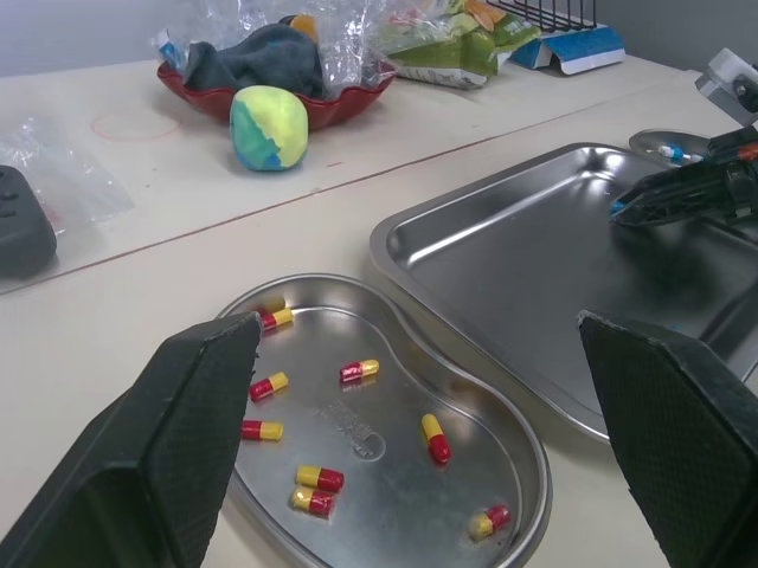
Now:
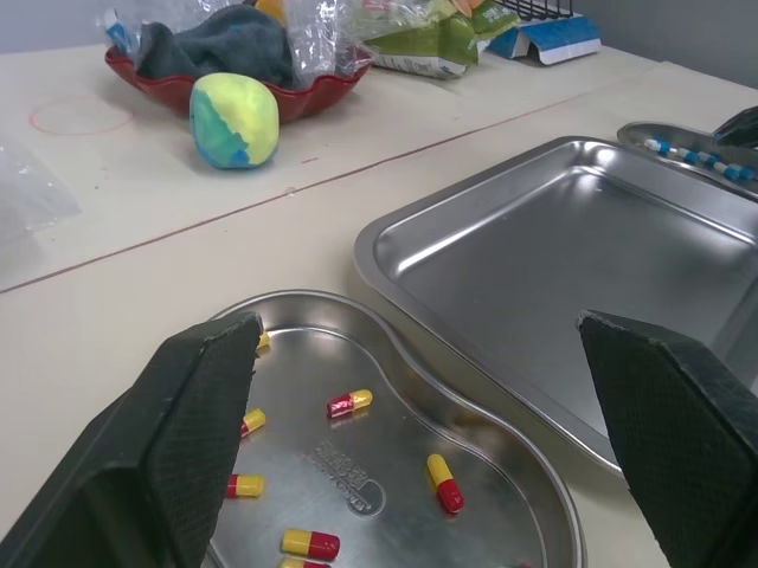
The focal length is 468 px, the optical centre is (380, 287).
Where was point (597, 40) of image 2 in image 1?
[621, 50]
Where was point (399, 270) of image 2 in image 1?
[411, 261]
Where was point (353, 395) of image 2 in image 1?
[362, 364]
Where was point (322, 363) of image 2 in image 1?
[337, 337]
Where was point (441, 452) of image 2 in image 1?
[434, 413]
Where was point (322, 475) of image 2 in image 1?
[333, 427]
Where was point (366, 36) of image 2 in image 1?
[392, 49]
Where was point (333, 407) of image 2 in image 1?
[344, 373]
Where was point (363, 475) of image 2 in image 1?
[367, 428]
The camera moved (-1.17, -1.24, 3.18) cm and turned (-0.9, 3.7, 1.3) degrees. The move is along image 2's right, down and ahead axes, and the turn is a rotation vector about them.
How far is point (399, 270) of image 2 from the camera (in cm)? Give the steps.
In image 1: (411, 261)
Lens distortion: small
Corrected for the turn = (411, 261) rotated by (0.9, -3.7, -1.3) degrees = (380, 253)
Shift in x = 380 − 399 = -19 px
Pixels from centre = 380 − 380 = 0 px
Depth = (focal length × move right − pixels from centre × move ahead) ÷ shift = (468 × (-1.17) − 0 × 3.18) ÷ (-19) = (-547.56 − 0) ÷ (-19) = -547.56 ÷ (-19) = 28.8 cm
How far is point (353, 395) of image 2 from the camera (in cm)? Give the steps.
In image 1: (362, 364)
Lens distortion: small
Corrected for the turn = (362, 364) rotated by (0.9, -3.7, -1.3) degrees = (333, 358)
Shift in y = 358 − 395 = -37 px
Pixels from centre = 358 − 287 = 71 px
Depth = (focal length × move down − pixels from centre × move ahead) ÷ shift = (468 × (-1.24) − 71 × 3.18) ÷ (-37) = (-580.32 − 225.78) ÷ (-37) = -806.1 ÷ (-37) = 21.8 cm
